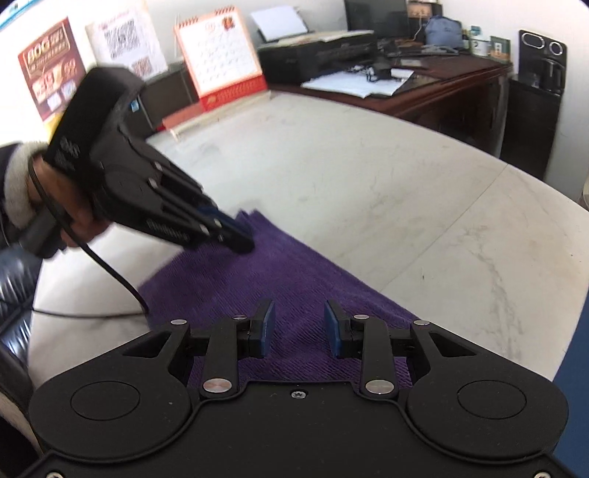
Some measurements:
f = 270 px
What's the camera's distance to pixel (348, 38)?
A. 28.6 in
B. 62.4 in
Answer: A
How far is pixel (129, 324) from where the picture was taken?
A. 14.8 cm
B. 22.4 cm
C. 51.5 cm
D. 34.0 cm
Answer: B
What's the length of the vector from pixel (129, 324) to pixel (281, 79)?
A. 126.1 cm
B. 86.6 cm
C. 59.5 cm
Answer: B
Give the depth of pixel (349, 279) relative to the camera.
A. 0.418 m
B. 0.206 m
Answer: B
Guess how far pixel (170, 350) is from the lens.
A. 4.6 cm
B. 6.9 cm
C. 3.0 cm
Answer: B
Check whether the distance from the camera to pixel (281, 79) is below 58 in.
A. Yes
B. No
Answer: A
